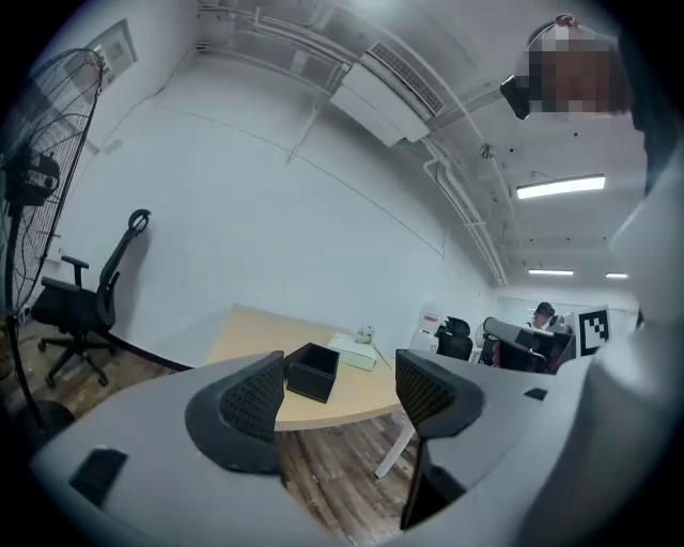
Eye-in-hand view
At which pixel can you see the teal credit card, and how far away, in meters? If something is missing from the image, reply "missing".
missing
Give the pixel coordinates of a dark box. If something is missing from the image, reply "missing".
[312, 372]
